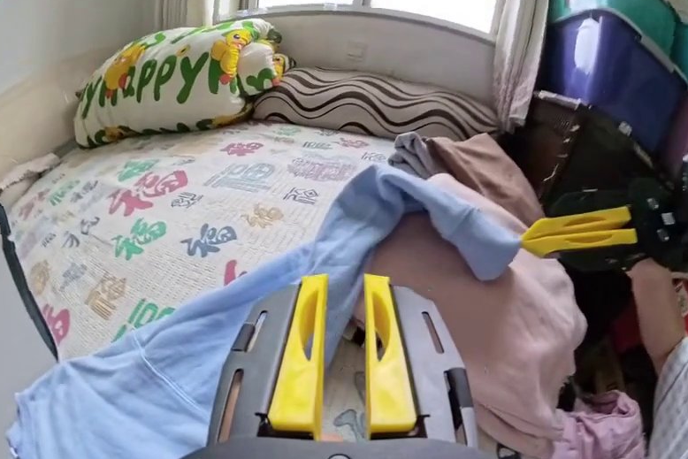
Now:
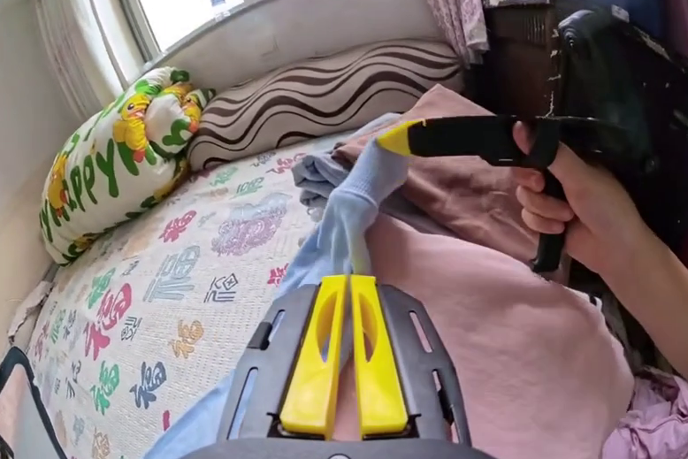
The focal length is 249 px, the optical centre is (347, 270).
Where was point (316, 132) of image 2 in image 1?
[376, 131]
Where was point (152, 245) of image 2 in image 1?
[211, 153]
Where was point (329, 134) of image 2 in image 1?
[385, 137]
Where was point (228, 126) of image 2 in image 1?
[307, 95]
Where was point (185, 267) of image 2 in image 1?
[258, 174]
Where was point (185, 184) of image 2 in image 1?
[243, 124]
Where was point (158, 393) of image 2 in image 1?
[224, 246]
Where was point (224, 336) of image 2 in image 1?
[304, 223]
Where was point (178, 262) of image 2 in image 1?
[249, 169]
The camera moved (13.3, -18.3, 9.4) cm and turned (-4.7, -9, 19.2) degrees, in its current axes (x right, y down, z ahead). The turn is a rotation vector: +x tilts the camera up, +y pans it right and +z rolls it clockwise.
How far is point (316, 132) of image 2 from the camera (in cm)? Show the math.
In image 1: (376, 131)
Lens distortion: too large to triangulate
Estimated depth: about 64.6 cm
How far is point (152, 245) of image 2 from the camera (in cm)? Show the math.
In image 1: (211, 153)
Lens distortion: too large to triangulate
Estimated depth: about 53.2 cm
